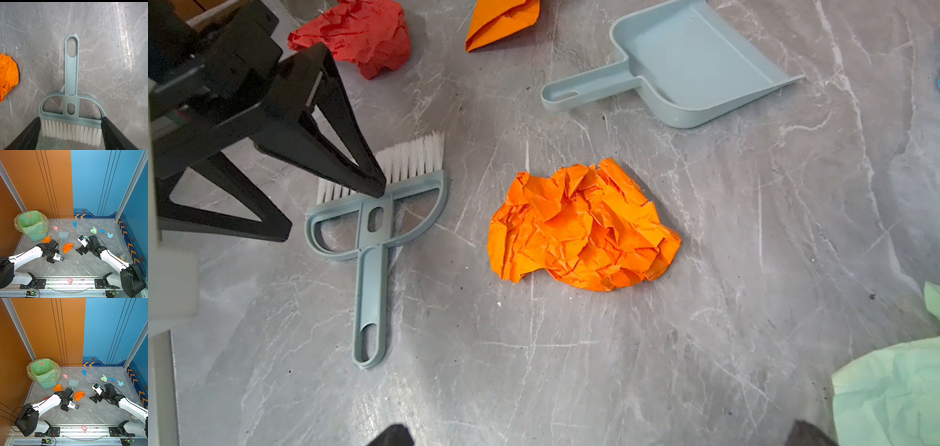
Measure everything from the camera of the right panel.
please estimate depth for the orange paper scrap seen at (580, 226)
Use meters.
0.248

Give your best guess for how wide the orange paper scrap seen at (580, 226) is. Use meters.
0.115

